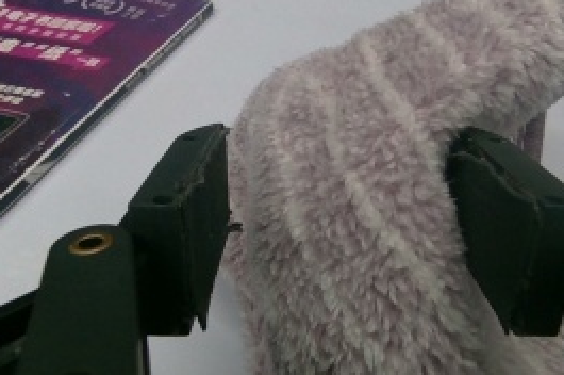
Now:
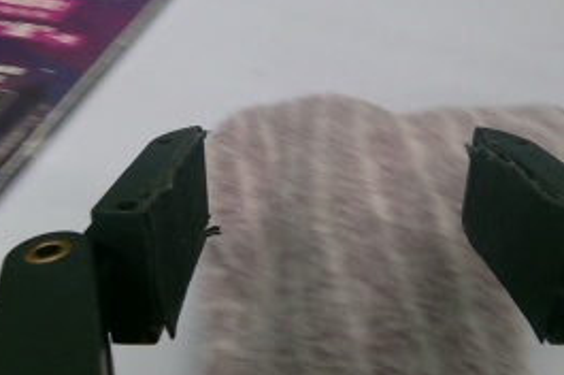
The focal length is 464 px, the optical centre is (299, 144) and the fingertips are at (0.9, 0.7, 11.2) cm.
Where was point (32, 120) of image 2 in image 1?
[39, 144]
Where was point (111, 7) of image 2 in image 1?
[142, 29]
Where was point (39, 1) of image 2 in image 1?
[77, 24]
